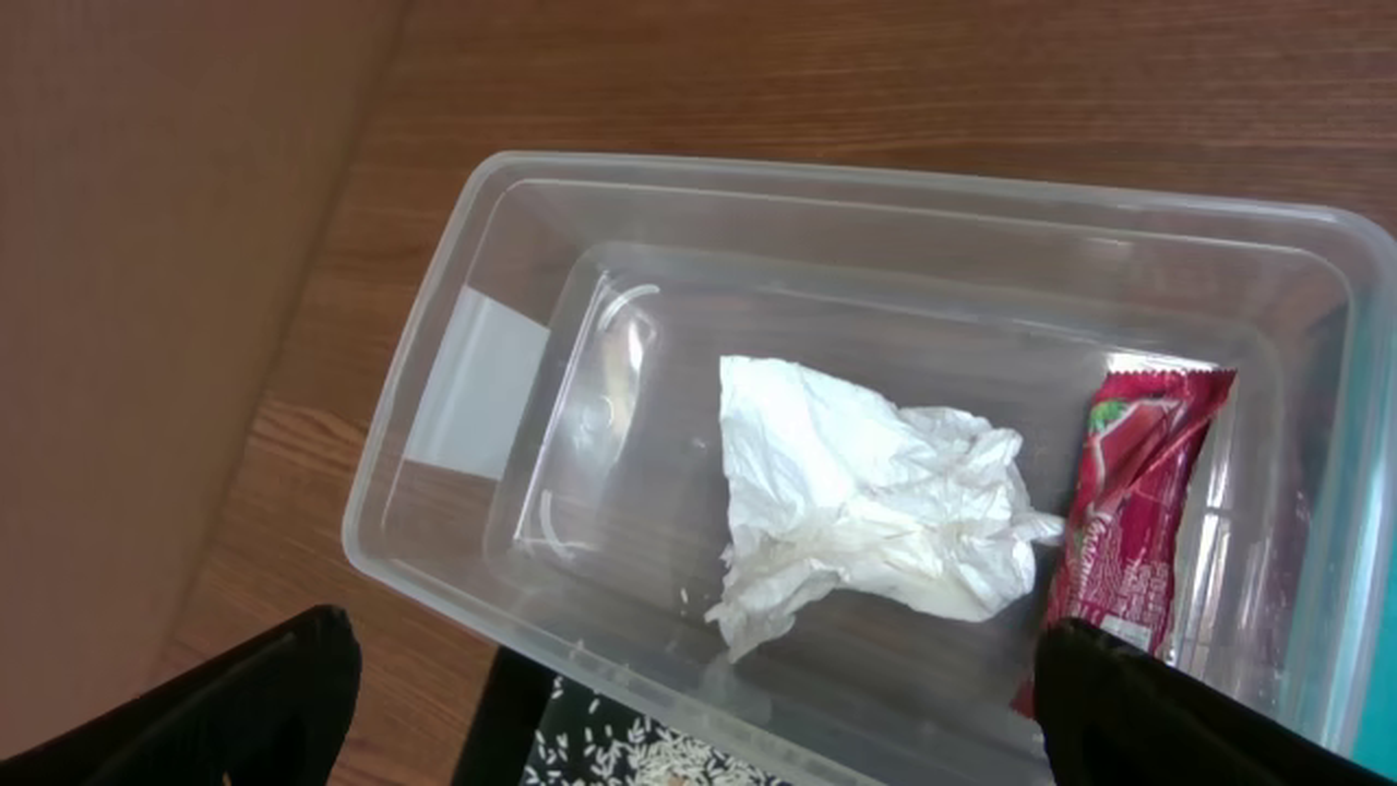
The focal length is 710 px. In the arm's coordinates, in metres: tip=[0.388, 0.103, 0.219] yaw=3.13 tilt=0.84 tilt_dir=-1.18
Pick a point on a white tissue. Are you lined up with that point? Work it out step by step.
White tissue: pixel (880, 509)
Spot straight below the gripper: (907, 626)
Offset right in the picture ~ -0.002 m
Offset up in the picture ~ 0.043 m
Picture right, in the arm's axes = (cos(yaw), sin(yaw)) = (cos(3.13), sin(3.13)) = (-1.000, 0.012)
Picture up, in the arm's axes = (-sin(yaw), cos(yaw)) = (-0.012, -1.000)
Move = offset right * picture right + offset up * picture up = -0.002 * (-1.000, 0.012) + 0.043 * (-0.012, -1.000) = (0.001, -0.043) m
Target = tip + move = (0.388, 0.103) + (0.001, -0.043) = (0.389, 0.060) m
Distance to move = sqrt(0.001**2 + (-0.043)**2) = 0.043 m
Lined up (within 0.02 m)? 0.043 >= 0.02, so no
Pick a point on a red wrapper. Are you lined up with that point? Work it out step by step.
Red wrapper: pixel (1151, 407)
Spot straight below the gripper: (907, 626)
Offset right in the picture ~ 0.095 m
Offset up in the picture ~ 0.077 m
Picture right, in the arm's axes = (cos(yaw), sin(yaw)) = (cos(3.13), sin(3.13)) = (-1.000, 0.012)
Picture up, in the arm's axes = (-sin(yaw), cos(yaw)) = (-0.012, -1.000)
Move = offset right * picture right + offset up * picture up = 0.095 * (-1.000, 0.012) + 0.077 * (-0.012, -1.000) = (-0.096, -0.076) m
Target = tip + move = (0.388, 0.103) + (-0.096, -0.076) = (0.292, 0.027) m
Distance to move = sqrt((-0.096)**2 + (-0.076)**2) = 0.122 m
Lined up (within 0.02 m)? 0.122 >= 0.02, so no
